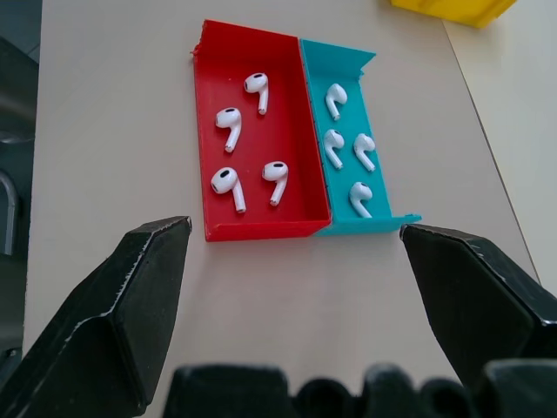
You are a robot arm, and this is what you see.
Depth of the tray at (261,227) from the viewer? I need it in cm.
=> About 21cm.
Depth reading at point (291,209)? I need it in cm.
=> About 24cm.
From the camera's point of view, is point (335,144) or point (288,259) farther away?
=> Point (335,144).
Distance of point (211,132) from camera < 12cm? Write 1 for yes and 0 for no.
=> 0
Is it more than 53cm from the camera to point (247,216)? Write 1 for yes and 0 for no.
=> 0
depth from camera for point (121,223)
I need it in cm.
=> About 20cm.
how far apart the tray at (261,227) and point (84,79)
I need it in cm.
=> About 15cm.
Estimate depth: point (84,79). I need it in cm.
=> About 22cm.
